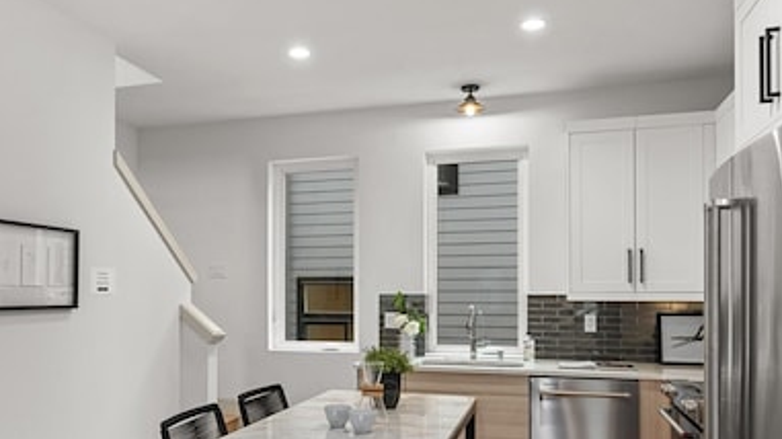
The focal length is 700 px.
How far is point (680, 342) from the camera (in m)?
4.363
